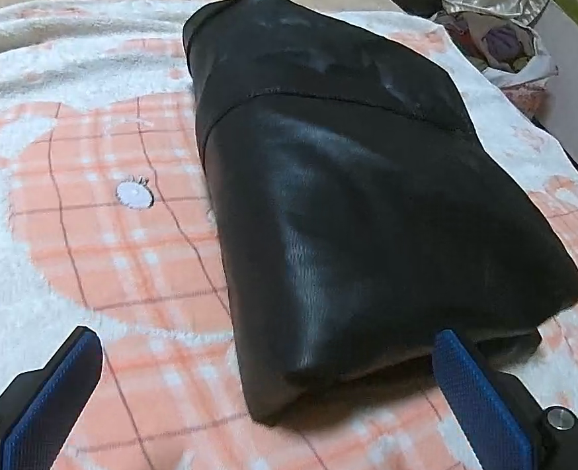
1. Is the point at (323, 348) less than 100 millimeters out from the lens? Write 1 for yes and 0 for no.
0
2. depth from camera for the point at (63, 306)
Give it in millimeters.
197 millimeters
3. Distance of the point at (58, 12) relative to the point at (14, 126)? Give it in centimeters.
21.7 centimeters
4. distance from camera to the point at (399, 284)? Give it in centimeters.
16.3 centimeters
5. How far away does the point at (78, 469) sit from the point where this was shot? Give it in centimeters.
14.4 centimeters
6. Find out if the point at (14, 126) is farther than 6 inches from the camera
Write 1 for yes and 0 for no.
1
